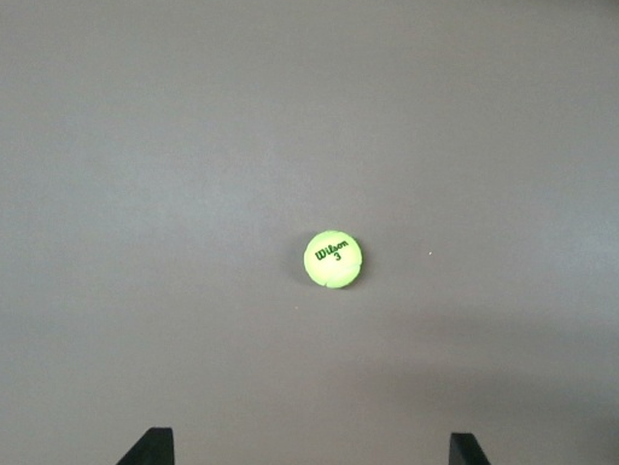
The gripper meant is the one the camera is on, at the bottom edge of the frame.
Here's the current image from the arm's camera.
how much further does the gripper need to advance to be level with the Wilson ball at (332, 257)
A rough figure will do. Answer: Approx. 38 cm.
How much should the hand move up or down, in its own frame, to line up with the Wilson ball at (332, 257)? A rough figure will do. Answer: Up 6 cm.
